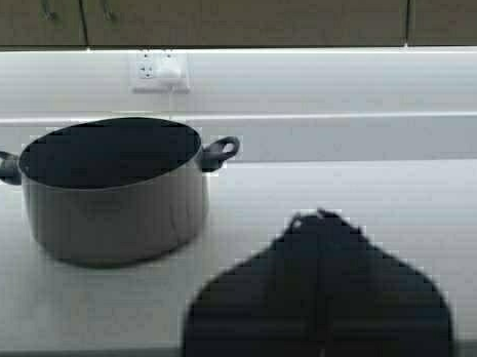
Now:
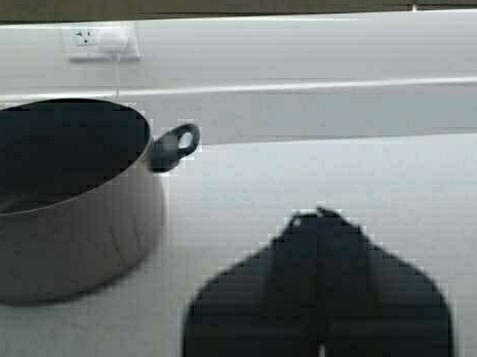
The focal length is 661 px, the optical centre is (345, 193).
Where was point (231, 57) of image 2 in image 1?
[264, 91]
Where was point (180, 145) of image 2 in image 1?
[224, 150]
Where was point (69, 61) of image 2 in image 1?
[133, 91]
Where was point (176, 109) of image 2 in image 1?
[219, 131]
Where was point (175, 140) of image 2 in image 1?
[220, 147]
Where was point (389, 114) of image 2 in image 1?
[391, 141]
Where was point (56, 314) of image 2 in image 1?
[125, 275]
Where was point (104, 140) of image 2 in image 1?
[161, 150]
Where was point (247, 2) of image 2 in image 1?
[290, 35]
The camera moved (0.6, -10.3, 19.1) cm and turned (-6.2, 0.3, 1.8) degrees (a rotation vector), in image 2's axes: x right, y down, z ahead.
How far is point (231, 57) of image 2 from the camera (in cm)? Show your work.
Same point in image 1: (264, 91)
Lens distortion: small
Corrected for the turn = (264, 91) rotated by (6.2, -0.3, -1.8) degrees = (254, 19)
Disparity in y = 19 - 57 = -38 px
Pixels from centre = 19 - 193 = -174 px
Depth = (focal length · move down - pixels from centre · move ahead) / disparity = (661 · (-10.3) - (-174) · 19.1) / (-38) = (-6808.3 - (-3323.4)) / (-38) = -3484.9 / (-38) = 91.7 cm
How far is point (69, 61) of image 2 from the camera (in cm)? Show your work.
Same point in image 1: (133, 91)
Lens distortion: small
Corrected for the turn = (133, 91) rotated by (6.2, -0.3, -1.8) degrees = (120, 23)
Disparity in x = 120 - 69 = 51 px
Pixels from centre = 120 - 345 = -225 px
Depth = (focal length · move right - pixels from centre · move ahead) / disparity = (661 · 0.6 - (-225) · 19.1) / 51 = (396.6 - (-4297.5)) / 51 = 4694.1 / 51 = 92.0 cm
